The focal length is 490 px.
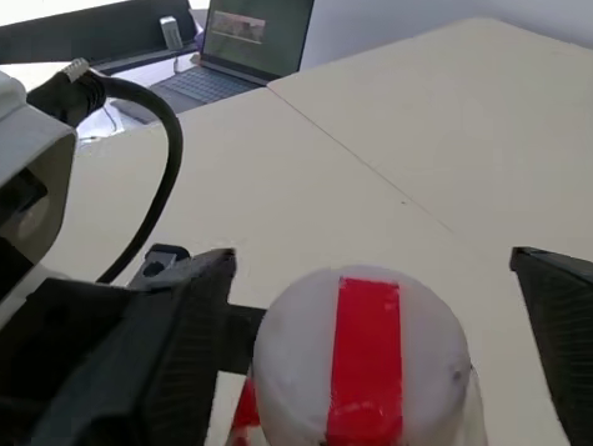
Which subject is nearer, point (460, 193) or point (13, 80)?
point (13, 80)

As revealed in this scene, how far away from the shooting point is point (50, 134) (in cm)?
10.0

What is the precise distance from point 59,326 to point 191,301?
0.055 m

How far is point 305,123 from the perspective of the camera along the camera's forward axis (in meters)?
0.581

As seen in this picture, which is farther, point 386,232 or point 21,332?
point 386,232

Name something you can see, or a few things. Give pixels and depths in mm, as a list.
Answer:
- red-and-white cap [363, 375]: 78 mm

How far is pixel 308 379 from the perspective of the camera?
7.9 centimetres

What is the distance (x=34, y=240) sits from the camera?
122mm

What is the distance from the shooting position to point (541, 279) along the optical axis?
8.7 centimetres

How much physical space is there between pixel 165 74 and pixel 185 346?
1.121 metres

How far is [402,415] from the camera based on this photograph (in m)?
0.076

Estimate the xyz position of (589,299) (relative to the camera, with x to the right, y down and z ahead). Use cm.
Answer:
(4.5, 1.2, 7.3)

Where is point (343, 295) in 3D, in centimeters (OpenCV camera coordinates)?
(0.9, 1.3, 9.0)

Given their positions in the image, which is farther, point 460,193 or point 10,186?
point 460,193

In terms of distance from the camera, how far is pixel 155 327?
7.0cm

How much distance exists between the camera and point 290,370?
3.17 inches

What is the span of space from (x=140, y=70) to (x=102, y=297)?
44.73 inches
